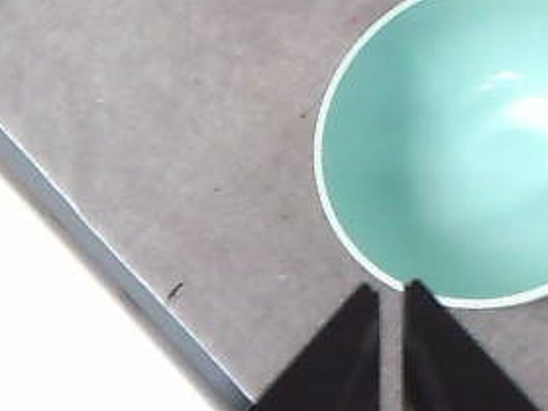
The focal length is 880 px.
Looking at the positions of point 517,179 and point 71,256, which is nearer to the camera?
point 517,179

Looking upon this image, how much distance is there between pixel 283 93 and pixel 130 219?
0.290ft

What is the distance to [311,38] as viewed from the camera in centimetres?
39.9

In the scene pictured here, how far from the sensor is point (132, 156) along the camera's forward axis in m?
0.421

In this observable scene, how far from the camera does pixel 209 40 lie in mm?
423

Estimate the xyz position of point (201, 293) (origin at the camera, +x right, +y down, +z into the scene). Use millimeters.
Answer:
(-30, 36, 385)

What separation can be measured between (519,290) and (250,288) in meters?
0.128

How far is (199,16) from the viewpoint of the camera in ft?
1.410

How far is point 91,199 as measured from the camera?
1.390ft

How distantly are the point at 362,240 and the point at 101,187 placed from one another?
156 millimetres

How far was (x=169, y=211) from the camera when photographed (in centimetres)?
40.4

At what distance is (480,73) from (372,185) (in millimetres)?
63

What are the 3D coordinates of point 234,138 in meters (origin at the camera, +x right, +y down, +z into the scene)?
(-0.018, -0.030, 0.401)

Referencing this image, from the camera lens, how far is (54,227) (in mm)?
432

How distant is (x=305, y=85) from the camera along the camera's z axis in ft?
1.292

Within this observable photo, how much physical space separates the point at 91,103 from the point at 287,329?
0.157 meters

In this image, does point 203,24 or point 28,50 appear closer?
point 203,24

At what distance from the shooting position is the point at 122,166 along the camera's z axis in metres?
0.422

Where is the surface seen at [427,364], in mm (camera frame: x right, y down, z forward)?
(17, 17, 97)

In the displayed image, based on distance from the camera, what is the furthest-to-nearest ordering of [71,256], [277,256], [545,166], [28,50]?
1. [28,50]
2. [71,256]
3. [277,256]
4. [545,166]

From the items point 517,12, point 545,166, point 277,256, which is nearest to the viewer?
point 517,12

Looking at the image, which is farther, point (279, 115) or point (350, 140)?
point (279, 115)

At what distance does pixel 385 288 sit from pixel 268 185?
71 millimetres
